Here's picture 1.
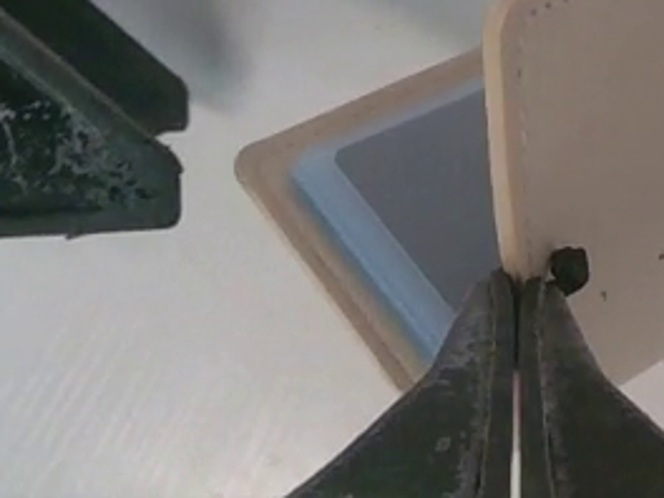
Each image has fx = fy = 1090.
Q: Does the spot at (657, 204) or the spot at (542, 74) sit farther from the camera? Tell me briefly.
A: The farther one is the spot at (657, 204).
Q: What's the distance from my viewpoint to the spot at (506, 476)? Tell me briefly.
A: 3.3 in.
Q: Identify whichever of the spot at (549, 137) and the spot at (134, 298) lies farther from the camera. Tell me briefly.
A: I think the spot at (134, 298).
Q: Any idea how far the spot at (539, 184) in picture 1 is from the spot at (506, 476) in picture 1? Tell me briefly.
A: The distance is about 2.2 in.
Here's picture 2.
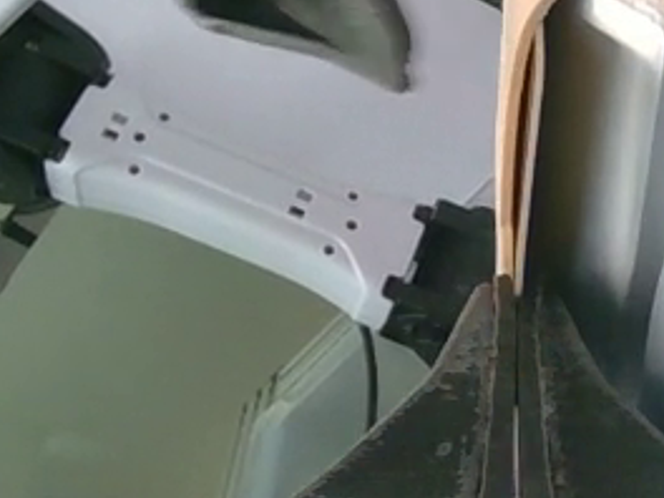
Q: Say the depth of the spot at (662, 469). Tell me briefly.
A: It's 3.2 in away.
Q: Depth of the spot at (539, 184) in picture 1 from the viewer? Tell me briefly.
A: Its depth is about 5.3 in.
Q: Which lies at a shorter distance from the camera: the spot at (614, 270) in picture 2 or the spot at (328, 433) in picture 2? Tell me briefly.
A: The nearer one is the spot at (614, 270) in picture 2.
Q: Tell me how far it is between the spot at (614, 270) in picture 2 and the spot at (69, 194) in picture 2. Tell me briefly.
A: They're about 19.8 in apart.
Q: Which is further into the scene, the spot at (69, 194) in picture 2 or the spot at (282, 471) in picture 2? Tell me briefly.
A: Farther: the spot at (282, 471) in picture 2
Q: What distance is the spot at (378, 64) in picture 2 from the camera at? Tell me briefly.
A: Close to 8.1 in.
